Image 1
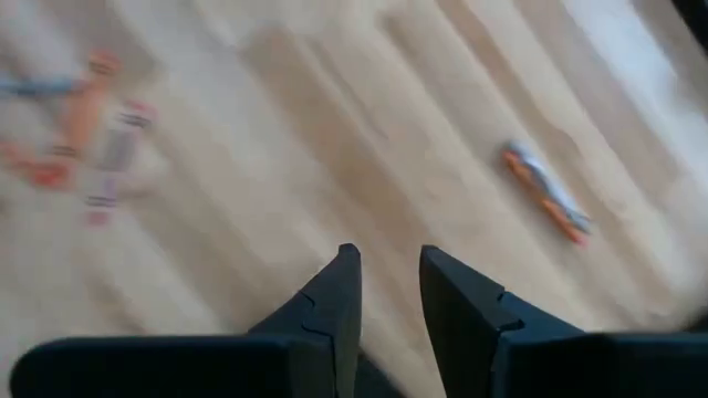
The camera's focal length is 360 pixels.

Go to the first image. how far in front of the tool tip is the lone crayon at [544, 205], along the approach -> In the gripper's forward direction, the gap from the tips to the lone crayon at [544, 205] measures 15.5 cm.
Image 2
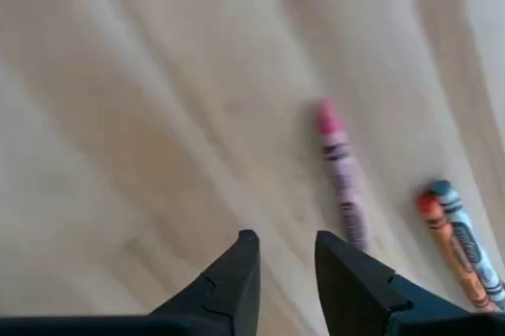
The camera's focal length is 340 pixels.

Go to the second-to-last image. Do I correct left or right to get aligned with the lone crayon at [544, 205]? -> To center on the lone crayon at [544, 205], the arm must translate right.
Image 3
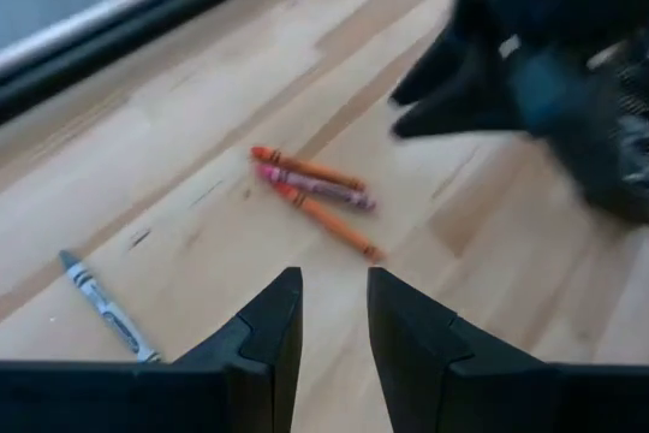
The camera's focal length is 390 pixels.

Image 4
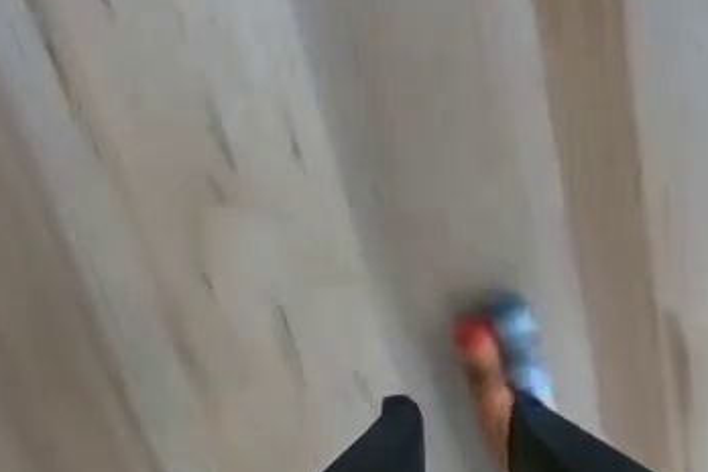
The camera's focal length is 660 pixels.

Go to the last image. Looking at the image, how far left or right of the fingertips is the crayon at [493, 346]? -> Seen from the wrist camera, the crayon at [493, 346] is offset from the fingertips by 0.7 cm right.
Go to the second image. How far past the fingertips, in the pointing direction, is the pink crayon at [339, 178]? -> Counting only the direction the gripper points, the pink crayon at [339, 178] is ahead of the jaw tips by 4.2 cm.
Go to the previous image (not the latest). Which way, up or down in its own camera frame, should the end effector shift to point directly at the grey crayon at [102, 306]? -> For the jaws to point directly at the grey crayon at [102, 306], the camera frame direction is down.
